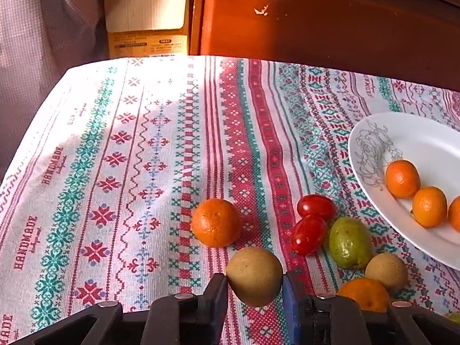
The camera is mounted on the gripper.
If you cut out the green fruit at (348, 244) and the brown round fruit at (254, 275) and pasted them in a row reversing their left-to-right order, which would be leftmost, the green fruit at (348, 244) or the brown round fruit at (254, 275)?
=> The green fruit.
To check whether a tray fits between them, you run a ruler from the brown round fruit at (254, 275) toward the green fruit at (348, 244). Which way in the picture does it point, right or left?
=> Right.
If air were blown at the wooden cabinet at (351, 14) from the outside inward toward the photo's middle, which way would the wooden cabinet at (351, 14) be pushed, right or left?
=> Left.
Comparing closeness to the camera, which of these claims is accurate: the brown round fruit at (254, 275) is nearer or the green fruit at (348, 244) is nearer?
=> The brown round fruit is nearer.
